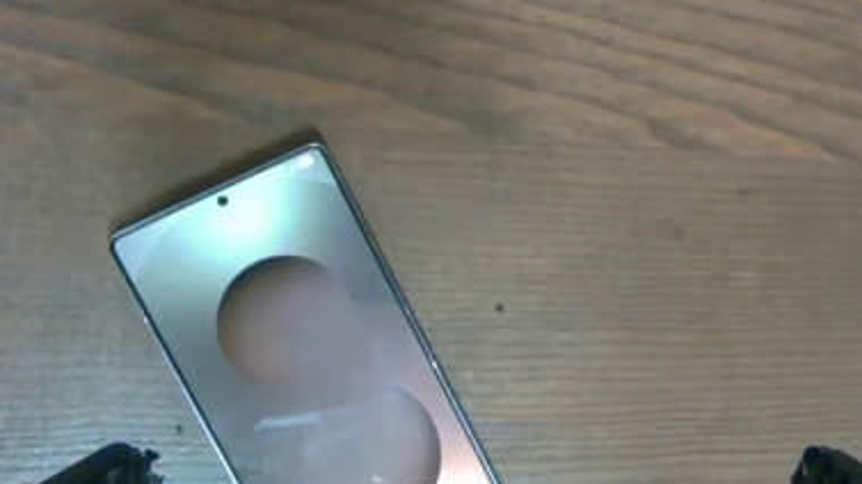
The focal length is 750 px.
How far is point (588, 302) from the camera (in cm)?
30.2
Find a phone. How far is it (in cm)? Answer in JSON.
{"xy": [268, 293], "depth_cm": 26.1}
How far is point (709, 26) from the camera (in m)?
0.332
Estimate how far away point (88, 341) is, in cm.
24.2
